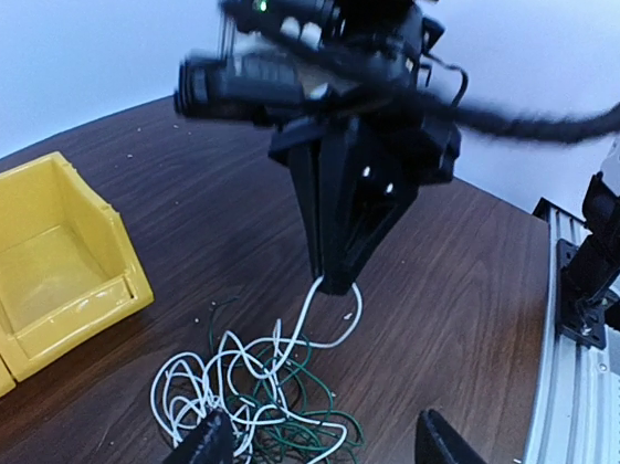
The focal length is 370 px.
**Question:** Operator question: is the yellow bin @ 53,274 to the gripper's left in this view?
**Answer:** yes

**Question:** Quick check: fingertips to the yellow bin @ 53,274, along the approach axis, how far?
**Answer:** Close to 0.169 m.

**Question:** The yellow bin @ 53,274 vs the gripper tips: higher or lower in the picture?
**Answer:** In the picture, the yellow bin @ 53,274 appears higher than the gripper tips.

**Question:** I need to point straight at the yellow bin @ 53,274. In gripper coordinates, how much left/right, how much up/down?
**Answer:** It's 0.241 m to the left and 0.057 m down in the gripper's frame.

